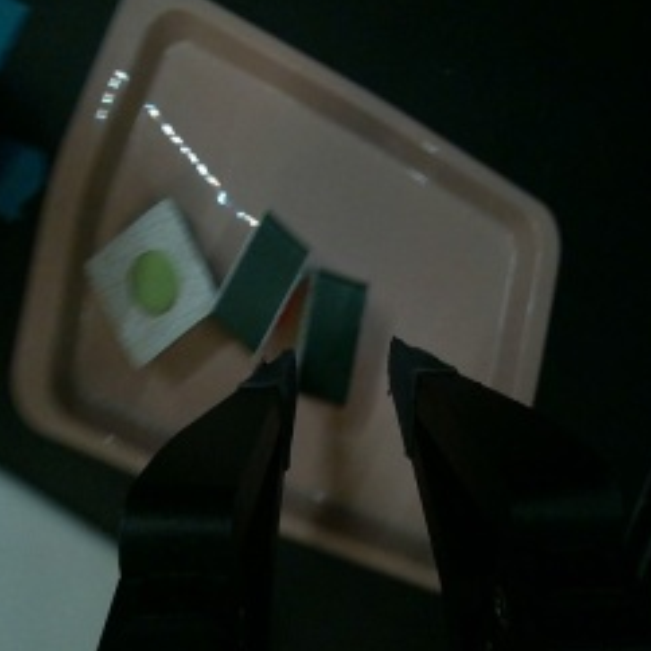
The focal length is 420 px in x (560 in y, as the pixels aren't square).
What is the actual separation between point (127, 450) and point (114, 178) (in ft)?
0.269

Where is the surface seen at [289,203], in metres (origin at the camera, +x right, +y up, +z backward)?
(-0.016, 0.040, -0.184)

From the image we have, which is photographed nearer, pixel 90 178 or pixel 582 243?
pixel 90 178

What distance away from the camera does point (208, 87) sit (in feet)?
0.577

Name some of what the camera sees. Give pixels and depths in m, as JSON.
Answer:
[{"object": "pink tray", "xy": [434, 216], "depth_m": 0.198}, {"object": "sushi slice", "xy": [151, 278], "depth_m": 0.154}]

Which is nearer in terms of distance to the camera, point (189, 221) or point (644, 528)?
point (189, 221)

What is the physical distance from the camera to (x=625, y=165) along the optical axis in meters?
0.220

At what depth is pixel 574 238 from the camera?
215 millimetres

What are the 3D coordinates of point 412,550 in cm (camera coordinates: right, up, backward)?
(4.1, -8.0, -20.0)

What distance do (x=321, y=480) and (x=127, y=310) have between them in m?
0.098

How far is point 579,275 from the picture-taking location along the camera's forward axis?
0.710ft

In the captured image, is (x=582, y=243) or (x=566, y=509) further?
(x=582, y=243)

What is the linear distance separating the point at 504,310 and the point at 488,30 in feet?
0.335

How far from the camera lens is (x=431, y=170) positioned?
0.193 m

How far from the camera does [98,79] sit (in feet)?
0.530

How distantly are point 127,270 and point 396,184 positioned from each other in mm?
118

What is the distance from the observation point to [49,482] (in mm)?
168

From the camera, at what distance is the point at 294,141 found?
18.4 centimetres
